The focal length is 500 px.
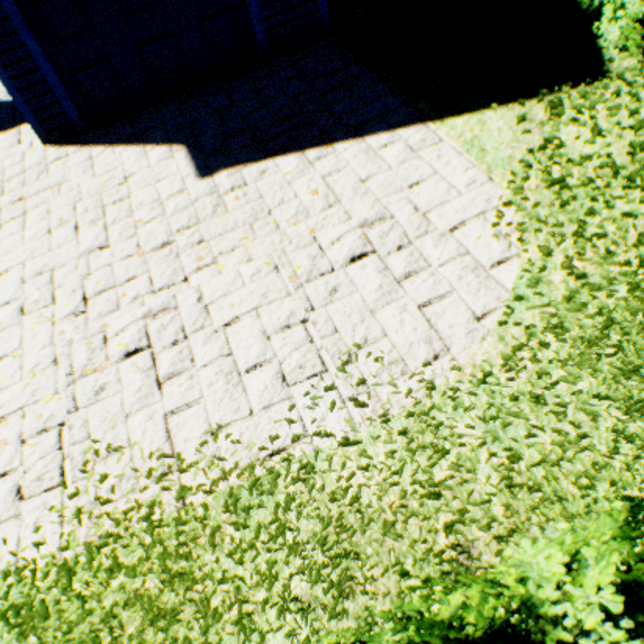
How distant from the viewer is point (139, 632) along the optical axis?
10.4 ft

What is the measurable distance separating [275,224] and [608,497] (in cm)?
432

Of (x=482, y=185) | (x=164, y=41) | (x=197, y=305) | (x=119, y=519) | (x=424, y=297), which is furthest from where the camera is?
(x=164, y=41)

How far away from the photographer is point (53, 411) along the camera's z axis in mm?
4717

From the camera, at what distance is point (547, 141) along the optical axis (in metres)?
5.92

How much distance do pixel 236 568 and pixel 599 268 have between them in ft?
13.1

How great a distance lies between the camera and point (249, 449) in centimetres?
397

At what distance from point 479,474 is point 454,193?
3.30 meters

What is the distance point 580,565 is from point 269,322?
3570 mm

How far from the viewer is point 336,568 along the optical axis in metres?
3.27

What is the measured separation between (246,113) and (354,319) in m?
4.66

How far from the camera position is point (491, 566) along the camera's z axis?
3.08 metres

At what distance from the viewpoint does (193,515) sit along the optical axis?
365 centimetres

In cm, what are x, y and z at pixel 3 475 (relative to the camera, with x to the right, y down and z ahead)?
(-290, 141, 432)

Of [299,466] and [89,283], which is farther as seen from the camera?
[89,283]

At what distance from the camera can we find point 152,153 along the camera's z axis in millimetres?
7735

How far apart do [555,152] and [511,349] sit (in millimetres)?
2714

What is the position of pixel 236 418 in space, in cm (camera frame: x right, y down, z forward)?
(-75, 85, 426)

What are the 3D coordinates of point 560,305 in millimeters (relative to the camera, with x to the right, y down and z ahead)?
(2045, -112, 4427)

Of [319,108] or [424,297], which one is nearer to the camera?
[424,297]

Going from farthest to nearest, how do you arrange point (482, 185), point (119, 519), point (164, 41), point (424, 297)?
point (164, 41), point (482, 185), point (424, 297), point (119, 519)

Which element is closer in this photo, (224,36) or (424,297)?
(424,297)

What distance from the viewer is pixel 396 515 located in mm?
3438
